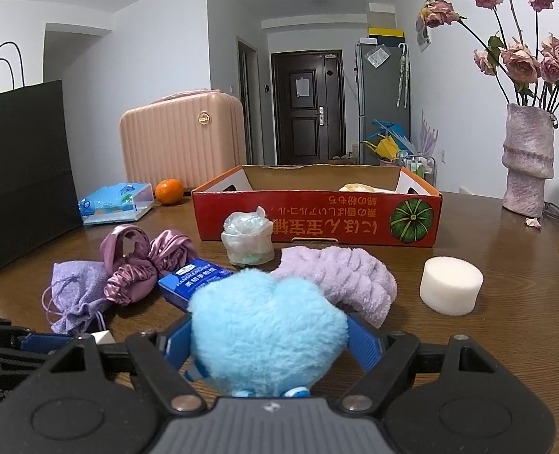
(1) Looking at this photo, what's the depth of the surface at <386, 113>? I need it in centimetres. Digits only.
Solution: 274.6
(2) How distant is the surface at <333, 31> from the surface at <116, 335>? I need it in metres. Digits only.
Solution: 5.028
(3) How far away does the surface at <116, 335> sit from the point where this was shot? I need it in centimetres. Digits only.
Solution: 21.2
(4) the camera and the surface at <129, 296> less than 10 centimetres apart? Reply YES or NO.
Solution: NO
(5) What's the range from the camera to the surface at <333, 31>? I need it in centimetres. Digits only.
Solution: 388.2
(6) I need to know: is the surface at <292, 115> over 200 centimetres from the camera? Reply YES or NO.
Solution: YES
